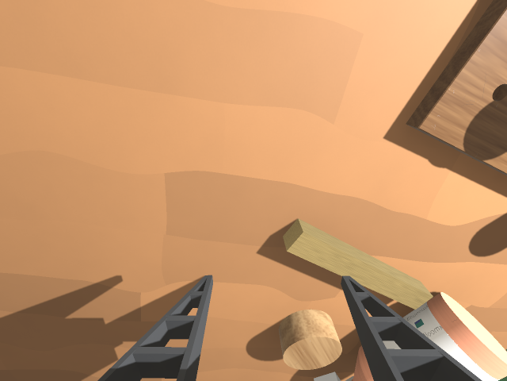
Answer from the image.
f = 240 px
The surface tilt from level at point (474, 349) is 49°.
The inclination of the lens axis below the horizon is 61°.
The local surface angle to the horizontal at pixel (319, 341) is 0°.
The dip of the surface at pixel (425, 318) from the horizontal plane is 72°.
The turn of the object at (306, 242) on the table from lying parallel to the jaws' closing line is 33°.
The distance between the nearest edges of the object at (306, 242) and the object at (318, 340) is 0.056 m.
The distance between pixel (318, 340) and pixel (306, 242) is 0.105 m.
